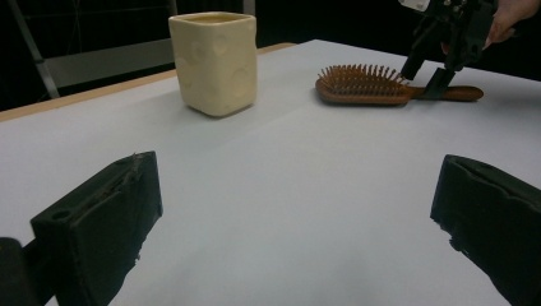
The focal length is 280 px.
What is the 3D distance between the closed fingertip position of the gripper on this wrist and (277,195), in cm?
12.1

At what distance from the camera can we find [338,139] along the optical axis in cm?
31.0

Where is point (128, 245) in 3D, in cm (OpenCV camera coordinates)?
(-3.8, 2.5, 7.4)

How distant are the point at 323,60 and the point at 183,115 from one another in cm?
34.0

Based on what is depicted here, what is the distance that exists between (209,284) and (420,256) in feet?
0.45

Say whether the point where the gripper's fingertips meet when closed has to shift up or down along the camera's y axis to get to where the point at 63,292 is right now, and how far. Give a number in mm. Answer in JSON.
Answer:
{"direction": "down", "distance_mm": 23}

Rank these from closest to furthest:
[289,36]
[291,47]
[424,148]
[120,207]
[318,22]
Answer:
[120,207] < [424,148] < [291,47] < [318,22] < [289,36]

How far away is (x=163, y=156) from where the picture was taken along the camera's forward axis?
0.909 feet

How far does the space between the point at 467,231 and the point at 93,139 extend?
33.6cm

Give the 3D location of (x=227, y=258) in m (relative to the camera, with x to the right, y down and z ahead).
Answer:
(-0.028, 0.068, 0.180)

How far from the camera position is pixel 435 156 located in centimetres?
28.5

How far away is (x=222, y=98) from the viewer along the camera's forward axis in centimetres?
32.9

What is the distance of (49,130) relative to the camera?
1.033 ft

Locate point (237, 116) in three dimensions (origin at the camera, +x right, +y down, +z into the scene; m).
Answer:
(-0.041, -0.047, 0.352)

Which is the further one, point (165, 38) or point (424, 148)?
point (165, 38)

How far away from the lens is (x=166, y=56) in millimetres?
1790

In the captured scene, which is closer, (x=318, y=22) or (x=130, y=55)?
(x=318, y=22)

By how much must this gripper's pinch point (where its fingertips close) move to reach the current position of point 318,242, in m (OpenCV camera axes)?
(0.024, 0.055, 0.078)

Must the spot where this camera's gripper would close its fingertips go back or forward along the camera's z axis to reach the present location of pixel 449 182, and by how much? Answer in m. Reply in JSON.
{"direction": "back", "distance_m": 0.033}

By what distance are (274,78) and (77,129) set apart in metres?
0.30

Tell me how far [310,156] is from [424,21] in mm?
284

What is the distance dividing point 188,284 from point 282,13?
1.57 metres

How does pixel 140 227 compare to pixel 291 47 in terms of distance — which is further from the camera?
pixel 291 47

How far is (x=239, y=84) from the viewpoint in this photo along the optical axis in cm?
33.9

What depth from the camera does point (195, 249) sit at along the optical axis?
185 millimetres

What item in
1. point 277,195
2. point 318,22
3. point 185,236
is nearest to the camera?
point 185,236

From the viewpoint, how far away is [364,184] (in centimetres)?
24.6
